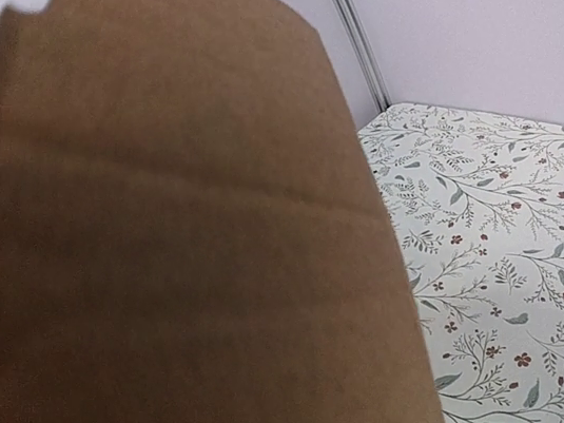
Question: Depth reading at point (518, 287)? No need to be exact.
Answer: Seen from the camera, point (518, 287) lies at a depth of 35 cm.

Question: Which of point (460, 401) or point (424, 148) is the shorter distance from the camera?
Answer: Of the two, point (460, 401) and point (424, 148), the one nearest the camera is point (460, 401).

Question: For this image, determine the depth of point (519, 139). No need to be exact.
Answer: Seen from the camera, point (519, 139) lies at a depth of 53 cm.

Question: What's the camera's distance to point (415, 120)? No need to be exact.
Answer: The camera sees point (415, 120) at a depth of 74 cm.

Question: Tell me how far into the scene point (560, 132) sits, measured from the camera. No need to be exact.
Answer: From the lens, point (560, 132) is about 49 cm away.

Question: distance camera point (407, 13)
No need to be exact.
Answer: By my estimate, point (407, 13) is 64 cm from the camera.

